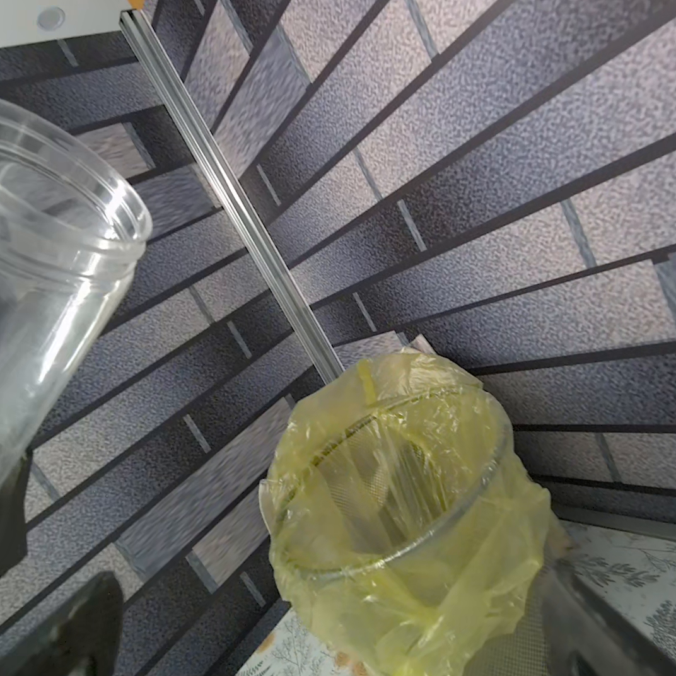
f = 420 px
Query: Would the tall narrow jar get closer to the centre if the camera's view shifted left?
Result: yes
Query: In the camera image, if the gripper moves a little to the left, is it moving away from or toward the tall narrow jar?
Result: toward
